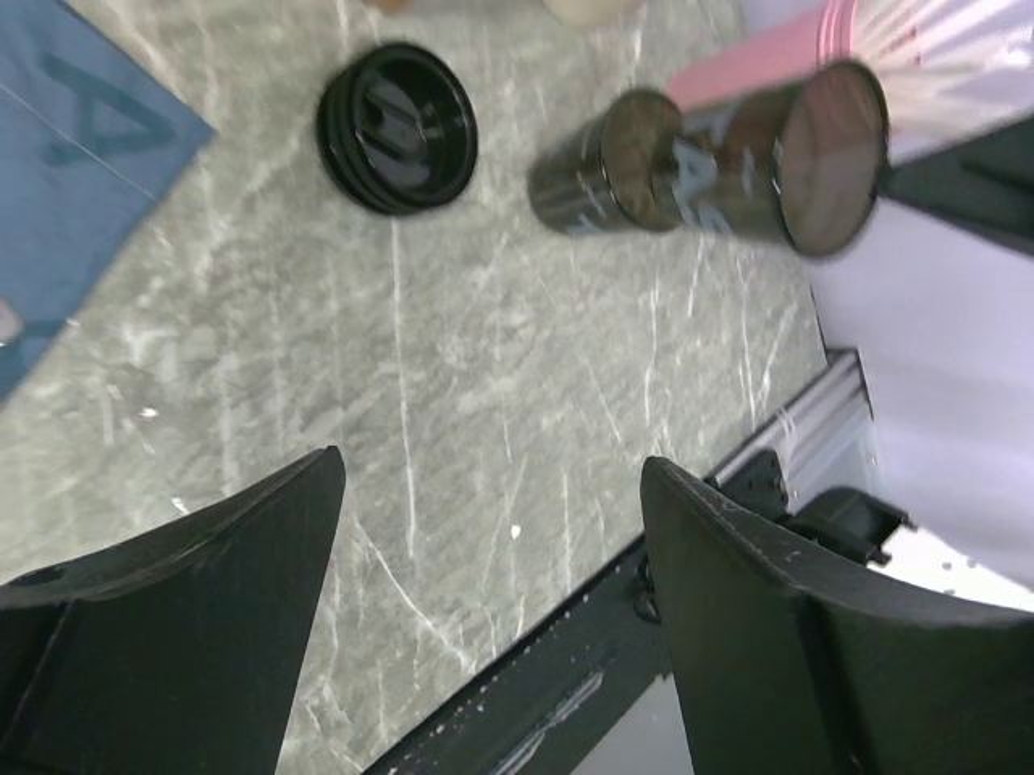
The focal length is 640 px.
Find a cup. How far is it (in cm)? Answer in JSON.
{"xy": [781, 165], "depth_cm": 26.4}
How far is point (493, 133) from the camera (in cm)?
43.0
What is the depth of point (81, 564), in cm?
8.1
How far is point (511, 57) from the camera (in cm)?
43.6
